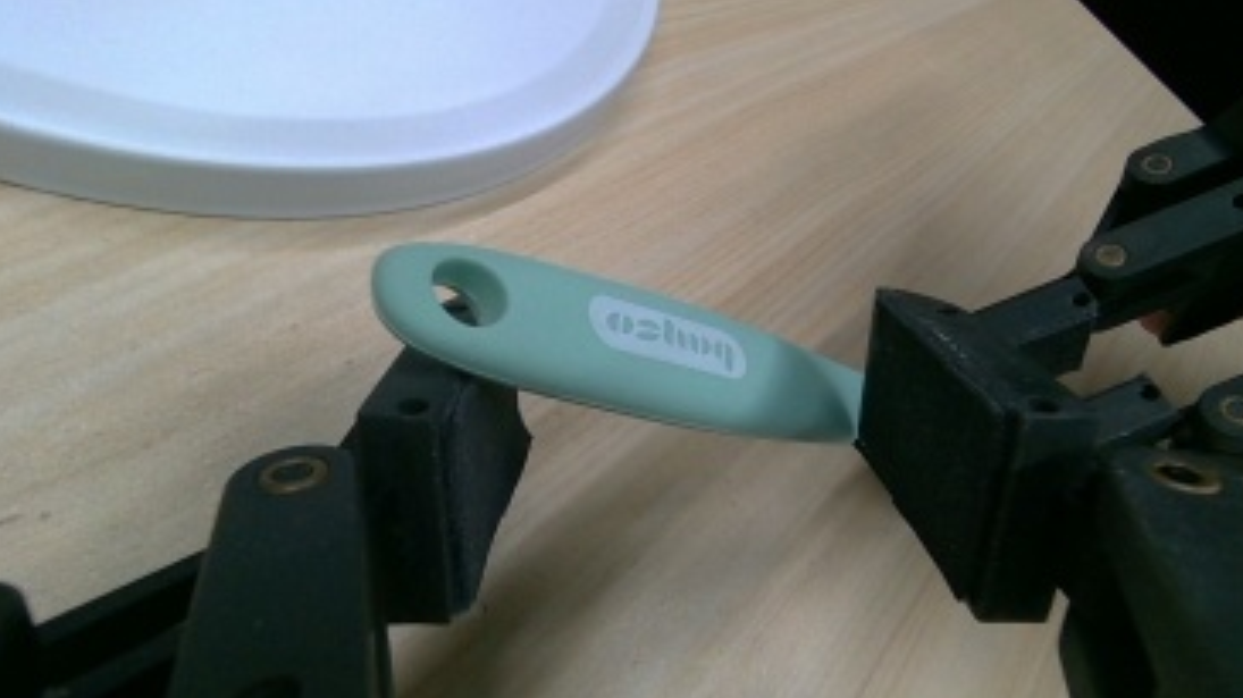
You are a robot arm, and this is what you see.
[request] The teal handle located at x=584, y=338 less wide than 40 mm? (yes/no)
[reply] Yes.
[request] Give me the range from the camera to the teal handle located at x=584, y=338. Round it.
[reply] Around 0.08 m.
